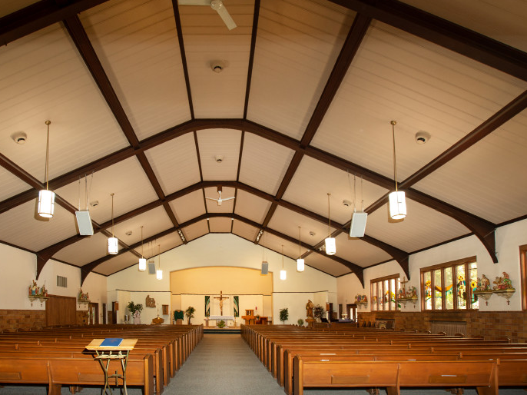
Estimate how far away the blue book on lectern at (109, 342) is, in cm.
527.3
